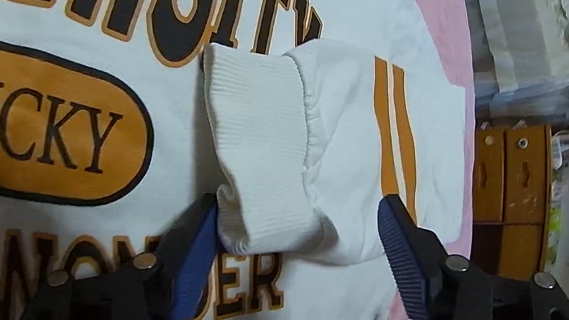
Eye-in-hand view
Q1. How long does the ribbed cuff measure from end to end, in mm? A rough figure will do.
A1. 80

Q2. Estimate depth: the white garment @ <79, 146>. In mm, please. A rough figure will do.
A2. 76

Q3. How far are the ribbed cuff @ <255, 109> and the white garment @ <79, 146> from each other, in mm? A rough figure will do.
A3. 69

